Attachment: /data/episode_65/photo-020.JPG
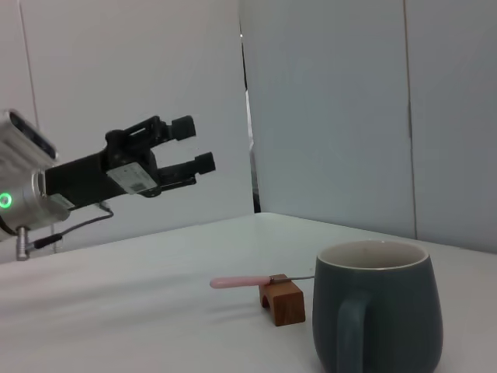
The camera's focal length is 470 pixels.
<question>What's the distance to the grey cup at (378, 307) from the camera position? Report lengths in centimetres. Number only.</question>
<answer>29.8</answer>
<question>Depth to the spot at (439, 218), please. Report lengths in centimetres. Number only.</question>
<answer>67.3</answer>
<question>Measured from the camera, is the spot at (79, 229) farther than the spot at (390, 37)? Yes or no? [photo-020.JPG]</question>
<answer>Yes.</answer>
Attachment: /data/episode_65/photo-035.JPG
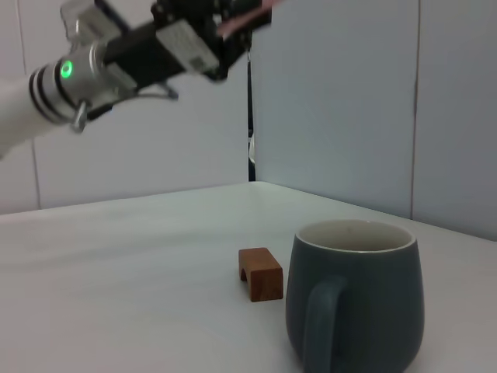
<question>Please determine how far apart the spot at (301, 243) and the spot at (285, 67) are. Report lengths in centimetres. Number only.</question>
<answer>65.5</answer>
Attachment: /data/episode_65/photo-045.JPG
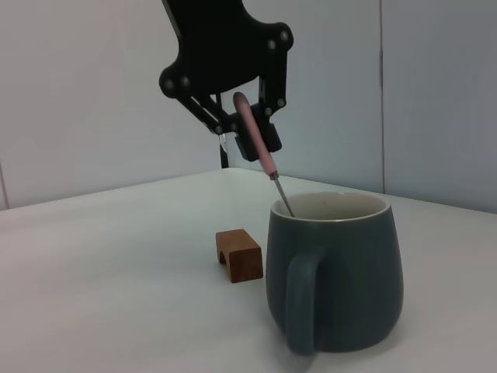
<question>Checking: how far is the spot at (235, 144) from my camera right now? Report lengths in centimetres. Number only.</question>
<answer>102.8</answer>
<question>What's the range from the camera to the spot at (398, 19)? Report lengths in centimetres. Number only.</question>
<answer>60.6</answer>
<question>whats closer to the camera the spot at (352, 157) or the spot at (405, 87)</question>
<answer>spot at (405, 87)</answer>
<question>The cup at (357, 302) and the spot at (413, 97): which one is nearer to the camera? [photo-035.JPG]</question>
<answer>cup at (357, 302)</answer>
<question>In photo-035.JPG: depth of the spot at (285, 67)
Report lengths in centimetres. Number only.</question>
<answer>89.4</answer>
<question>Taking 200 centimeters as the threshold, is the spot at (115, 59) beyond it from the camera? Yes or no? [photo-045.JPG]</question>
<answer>No.</answer>
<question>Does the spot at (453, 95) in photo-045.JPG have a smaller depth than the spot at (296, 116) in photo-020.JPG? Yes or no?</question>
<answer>Yes.</answer>
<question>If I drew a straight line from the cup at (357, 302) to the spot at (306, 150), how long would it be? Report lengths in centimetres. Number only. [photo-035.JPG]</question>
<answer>62.6</answer>
